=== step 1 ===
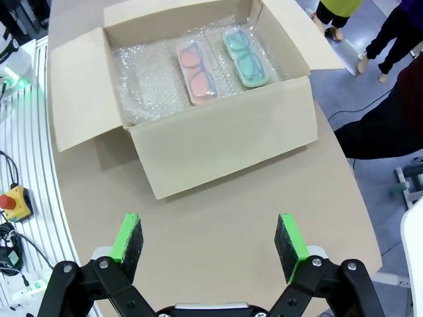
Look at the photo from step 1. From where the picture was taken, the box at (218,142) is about 15.6 in away.
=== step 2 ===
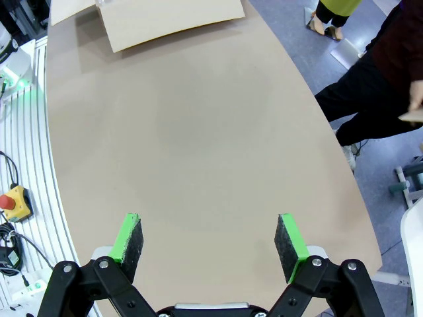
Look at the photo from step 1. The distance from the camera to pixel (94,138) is 17.6 in.
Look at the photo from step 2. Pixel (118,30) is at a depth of 17.2 in.
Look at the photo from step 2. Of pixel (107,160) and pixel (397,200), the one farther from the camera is pixel (397,200).
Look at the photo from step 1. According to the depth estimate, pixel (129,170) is 17.2 in from the camera.
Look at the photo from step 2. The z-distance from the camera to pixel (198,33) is 20.9 in.
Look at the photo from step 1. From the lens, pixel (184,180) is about 15.7 in away.
